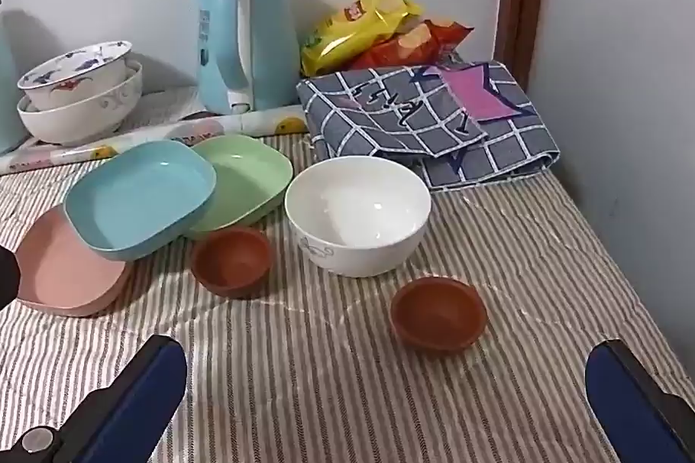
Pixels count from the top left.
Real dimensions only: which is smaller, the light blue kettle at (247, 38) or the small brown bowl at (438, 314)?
the small brown bowl

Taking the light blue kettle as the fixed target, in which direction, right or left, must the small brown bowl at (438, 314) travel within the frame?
left

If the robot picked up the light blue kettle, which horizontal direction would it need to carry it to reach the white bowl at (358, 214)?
right

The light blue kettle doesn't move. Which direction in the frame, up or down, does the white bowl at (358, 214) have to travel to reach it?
up

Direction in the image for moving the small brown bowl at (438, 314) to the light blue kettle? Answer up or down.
up

